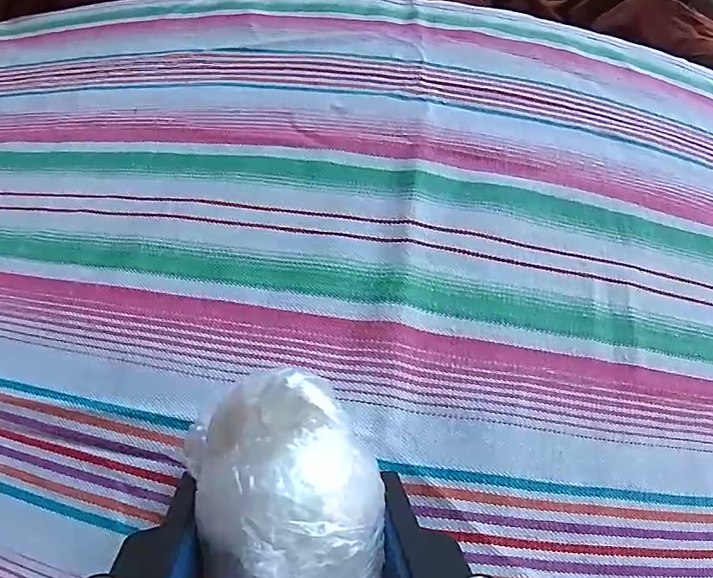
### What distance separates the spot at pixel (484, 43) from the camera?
Roughly 244 mm.

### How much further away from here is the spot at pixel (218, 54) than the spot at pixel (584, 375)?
Looks like 92 mm.

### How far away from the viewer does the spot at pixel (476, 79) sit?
It's roughly 223 mm from the lens.

